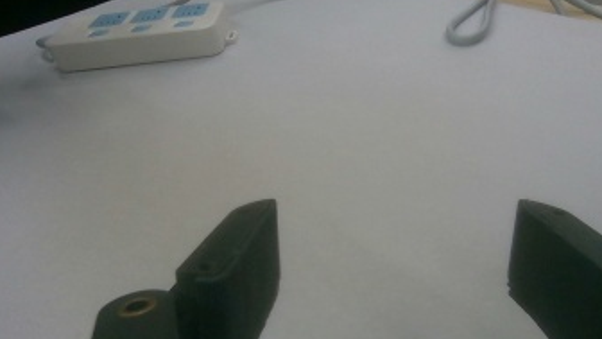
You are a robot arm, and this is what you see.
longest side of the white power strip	17.2 cm
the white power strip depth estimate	36.3 cm
